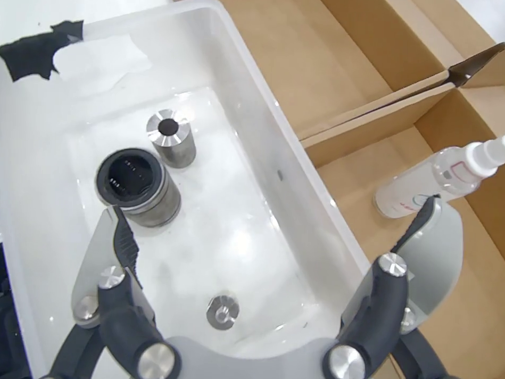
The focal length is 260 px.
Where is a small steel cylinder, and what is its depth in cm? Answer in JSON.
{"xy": [171, 139], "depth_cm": 21.7}
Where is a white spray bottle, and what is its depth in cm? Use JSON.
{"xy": [442, 178], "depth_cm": 18.6}
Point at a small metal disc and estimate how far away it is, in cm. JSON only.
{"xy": [222, 313], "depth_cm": 18.2}
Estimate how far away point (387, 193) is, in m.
0.251
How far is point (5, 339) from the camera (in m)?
0.453
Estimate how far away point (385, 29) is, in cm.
30.2
